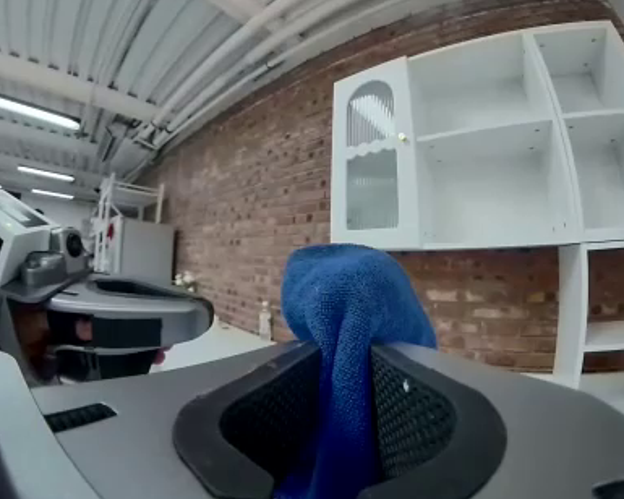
Say which is more distant from the camera: the blue cloth near (x=341, y=295) or pixel (x=234, y=201). pixel (x=234, y=201)
Please tell me the depth of pixel (x=414, y=358) as seen from the camera. (Unit: cm) Roughly is fine. Number only. 8
From this vantage point, how far off is pixel (x=508, y=52) in cm? Roughly is fine. Number only. 48
Tell me how far into the scene pixel (x=260, y=269) sits, measured from the camera. (Unit: cm) Roughly is fine. Number only. 153
Pixel (x=524, y=308) vs pixel (x=355, y=389), which is nearer the lens? pixel (x=355, y=389)
Tell me how far into the scene pixel (x=543, y=54) sits, measured from the camera. (Unit: cm) Roughly is fine. Number only. 41
what is distance between the blue cloth near (x=341, y=295) and pixel (x=414, y=358)
(Unit: cm) Roughly is fine. Number only. 4
